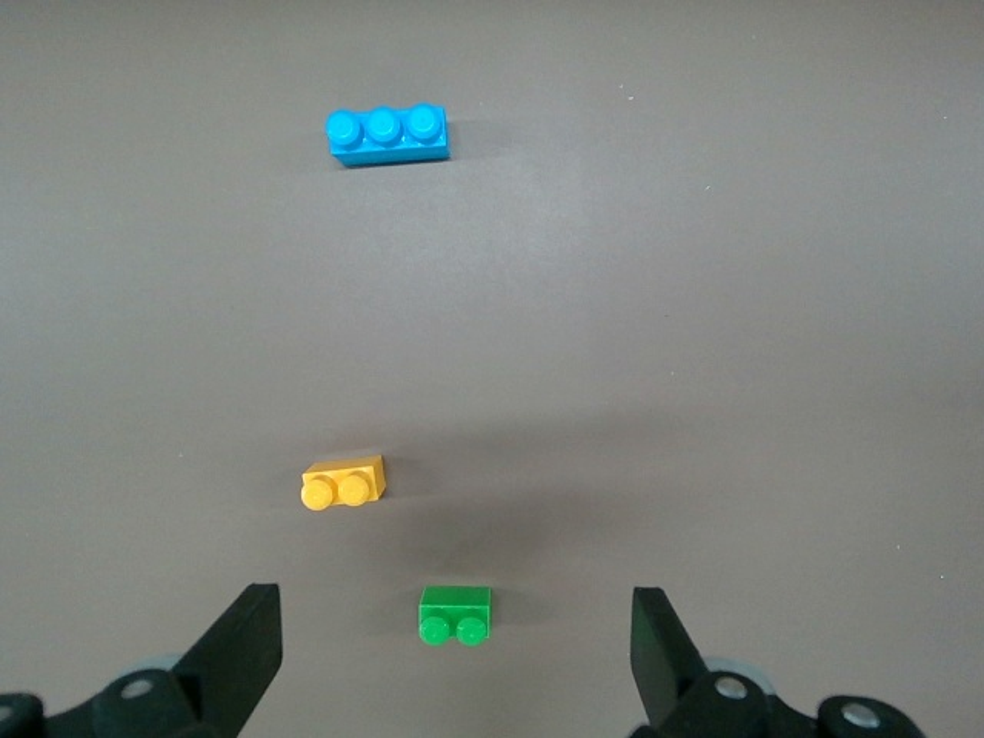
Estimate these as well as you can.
Measured sideways from the fingers, the position of the yellow block is 109 millimetres to the left.
The forward distance from the fingertips along the gripper's pointing direction to the yellow block is 328 millimetres.
